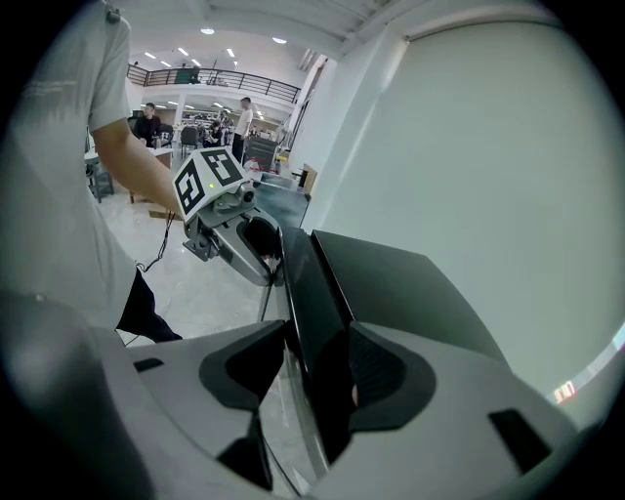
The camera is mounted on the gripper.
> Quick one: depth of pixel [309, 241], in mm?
Approx. 167 mm.
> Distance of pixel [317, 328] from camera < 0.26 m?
Yes.
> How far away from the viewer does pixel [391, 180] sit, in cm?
Approx. 76.6 cm.
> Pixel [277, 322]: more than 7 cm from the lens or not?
Yes.
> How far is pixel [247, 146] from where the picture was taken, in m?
Approx. 1.967 m.
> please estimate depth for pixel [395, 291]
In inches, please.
Approx. 5.9 in.
